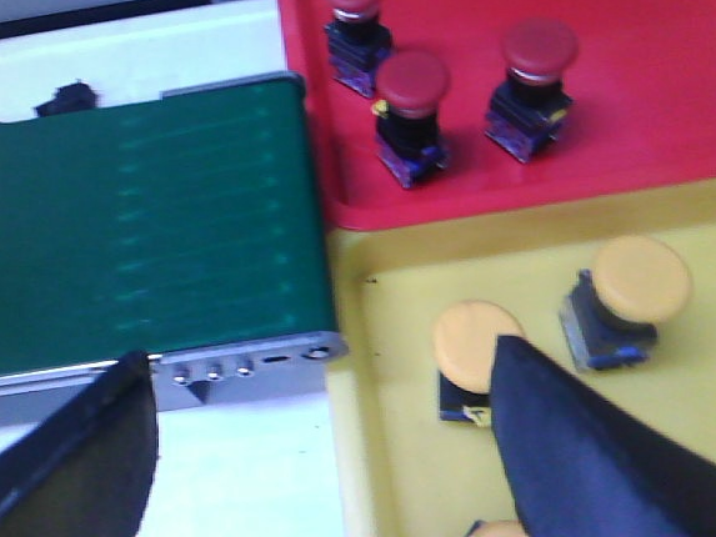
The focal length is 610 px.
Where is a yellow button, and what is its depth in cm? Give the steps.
Pixel: (641, 277)
Edge pixels: (641, 236), (641, 321)
Size in pixels = 321 - 236 = 85 px
True size ≈ 3.7 cm
Depth = focal length * true size / size in pixels = 610 * 3.7 / 85 = 26.6 cm
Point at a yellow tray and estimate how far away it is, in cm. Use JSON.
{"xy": [422, 475], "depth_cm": 29.5}
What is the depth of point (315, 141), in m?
0.358
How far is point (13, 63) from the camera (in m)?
0.478
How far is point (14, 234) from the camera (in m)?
0.309
